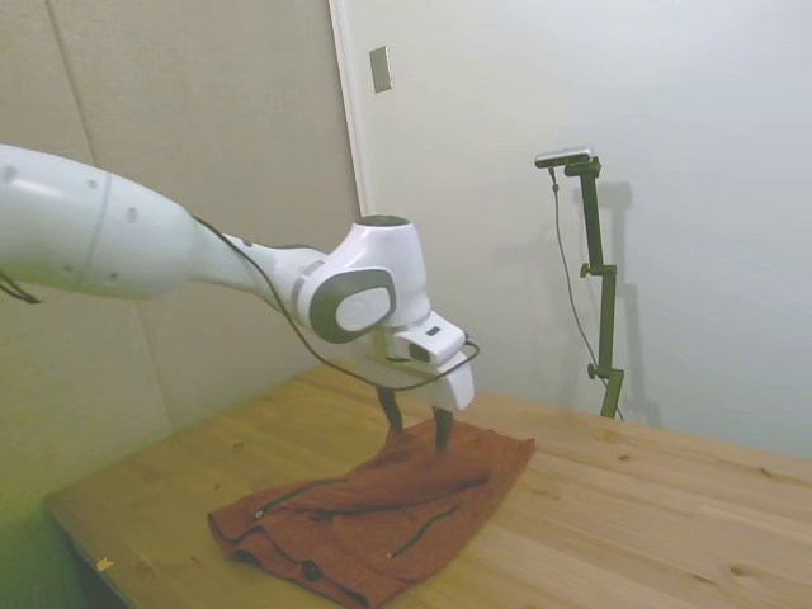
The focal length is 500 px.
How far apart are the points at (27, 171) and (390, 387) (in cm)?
50.4
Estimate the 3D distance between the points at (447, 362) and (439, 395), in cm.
5.7
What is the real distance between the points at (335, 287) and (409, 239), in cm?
11.3
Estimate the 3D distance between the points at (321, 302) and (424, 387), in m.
0.206
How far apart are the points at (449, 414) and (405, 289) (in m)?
0.203
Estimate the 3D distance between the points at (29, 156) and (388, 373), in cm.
47.4
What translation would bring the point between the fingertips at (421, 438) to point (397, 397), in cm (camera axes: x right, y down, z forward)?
-3.7, -6.2, 0.2
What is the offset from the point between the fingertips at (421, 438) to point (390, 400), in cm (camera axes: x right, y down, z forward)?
-4.8, -5.9, -0.5
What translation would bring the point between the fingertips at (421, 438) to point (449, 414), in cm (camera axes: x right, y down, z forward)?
3.7, -5.0, -6.1
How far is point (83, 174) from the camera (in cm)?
40.5
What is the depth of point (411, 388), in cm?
69.3
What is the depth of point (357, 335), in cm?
57.8
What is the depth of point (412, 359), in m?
0.647
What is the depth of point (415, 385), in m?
0.684
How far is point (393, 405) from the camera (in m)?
0.758
